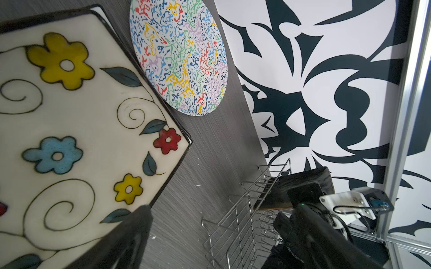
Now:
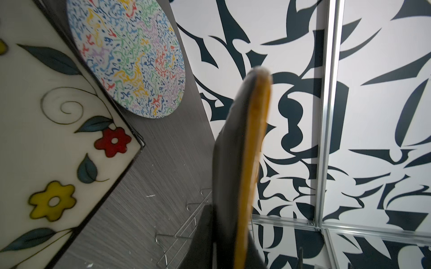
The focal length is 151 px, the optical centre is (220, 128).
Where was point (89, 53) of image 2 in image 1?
[147, 63]
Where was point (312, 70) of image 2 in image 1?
[389, 49]
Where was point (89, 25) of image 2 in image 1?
[146, 37]
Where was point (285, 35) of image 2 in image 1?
[349, 9]
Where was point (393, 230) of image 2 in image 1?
out of view
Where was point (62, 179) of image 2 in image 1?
[133, 172]
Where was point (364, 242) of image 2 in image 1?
out of view
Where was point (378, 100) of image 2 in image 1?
out of view
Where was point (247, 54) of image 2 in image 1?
[296, 38]
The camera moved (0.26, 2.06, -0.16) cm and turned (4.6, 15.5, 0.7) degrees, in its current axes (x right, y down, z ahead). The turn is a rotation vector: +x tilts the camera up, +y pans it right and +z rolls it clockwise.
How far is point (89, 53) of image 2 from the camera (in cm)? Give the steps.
In image 1: (147, 63)
Lens distortion: small
Without the rotation = (147, 63) rotated by (-4.6, -15.5, -0.7) degrees = (90, 67)
Disparity in y = 67 - 53 = 14 px
Pixels from centre = 67 - 128 = -61 px
Depth = (focal length * move down - pixels from centre * move ahead) / disparity = (151 * 2.06 - (-61) * (-0.16)) / 14 = (311.06 - 9.76) / 14 = 301.3 / 14 = 21.5 cm
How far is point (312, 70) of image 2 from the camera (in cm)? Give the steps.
In image 1: (389, 49)
Lens distortion: small
Without the rotation = (389, 49) rotated by (-4.6, -15.5, -0.7) degrees = (313, 77)
Disparity in y = 77 - 70 = 7 px, too small to triangulate
Depth: about 44.9 cm
